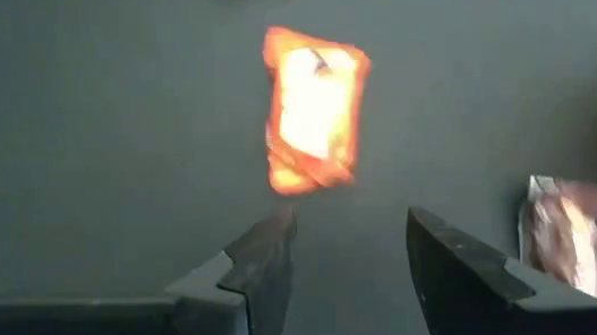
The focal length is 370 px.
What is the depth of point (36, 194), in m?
0.19
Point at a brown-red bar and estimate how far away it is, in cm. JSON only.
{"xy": [564, 233], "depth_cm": 18.0}
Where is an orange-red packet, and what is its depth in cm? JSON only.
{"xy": [317, 110], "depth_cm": 18.0}
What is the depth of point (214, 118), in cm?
19.8
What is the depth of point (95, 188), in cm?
19.0
